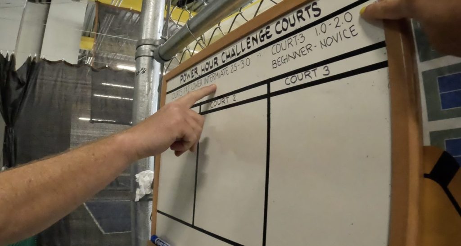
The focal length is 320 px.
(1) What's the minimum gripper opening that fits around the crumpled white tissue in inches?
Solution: 1.9in.
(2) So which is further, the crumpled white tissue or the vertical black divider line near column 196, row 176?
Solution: The crumpled white tissue.
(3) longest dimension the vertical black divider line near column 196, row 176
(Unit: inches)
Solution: 10.2in.
